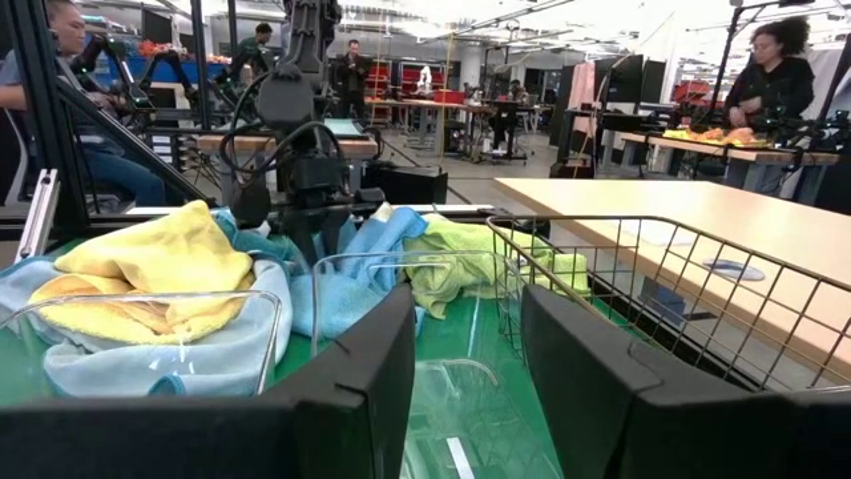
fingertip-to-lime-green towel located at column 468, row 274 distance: 42.8 centimeters
